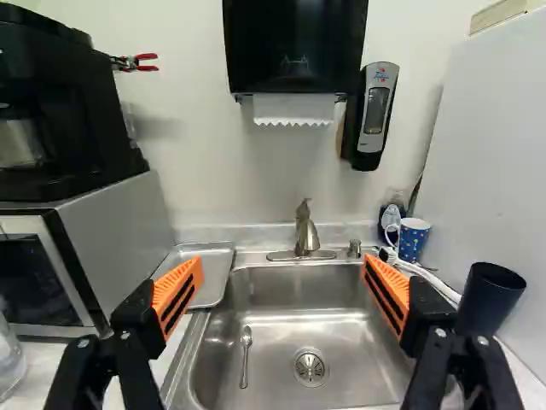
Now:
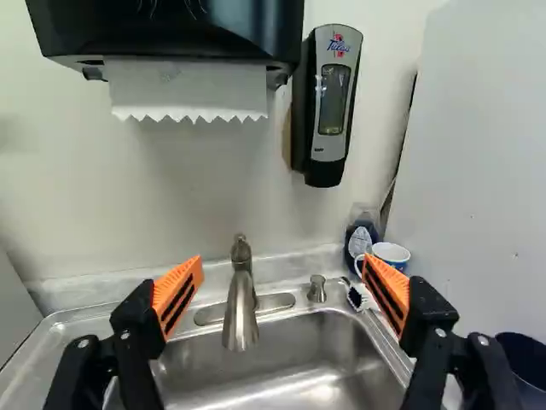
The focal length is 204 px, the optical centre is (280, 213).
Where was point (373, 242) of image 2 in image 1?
[401, 216]
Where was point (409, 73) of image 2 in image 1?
[438, 87]
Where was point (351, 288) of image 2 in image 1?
[381, 249]
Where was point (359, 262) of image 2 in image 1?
[389, 233]
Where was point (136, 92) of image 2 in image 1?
[267, 110]
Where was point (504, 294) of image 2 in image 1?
[491, 243]
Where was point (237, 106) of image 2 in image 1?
[317, 117]
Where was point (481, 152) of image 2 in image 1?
[480, 146]
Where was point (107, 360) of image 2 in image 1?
on the gripper
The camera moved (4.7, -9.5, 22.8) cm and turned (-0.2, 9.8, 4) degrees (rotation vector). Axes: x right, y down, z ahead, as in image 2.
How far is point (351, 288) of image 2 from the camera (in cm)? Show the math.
In image 1: (381, 249)
Lens distortion: small
Without the rotation = (381, 249) rotated by (0.2, -9.8, -4) degrees = (343, 240)
Disparity in y = 240 - 288 = -48 px
Pixels from centre = 240 - 213 = 27 px
Depth = (focal length * move down - pixels from centre * move ahead) / disparity = (204 * (-9.5) - 27 * 22.8) / (-48) = (-1938 - 615.6) / (-48) = -2553.6 / (-48) = 53.2 cm
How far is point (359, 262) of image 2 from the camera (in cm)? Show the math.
In image 1: (389, 233)
Lens distortion: small
Without the rotation = (389, 233) rotated by (0.2, -9.8, -4) degrees = (349, 225)
Disparity in y = 225 - 262 = -37 px
Pixels from centre = 225 - 213 = 12 px
Depth = (focal length * move down - pixels from centre * move ahead) / disparity = (204 * (-9.5) - 12 * 22.8) / (-37) = (-1938 - 273.6) / (-37) = -2211.6 / (-37) = 59.8 cm
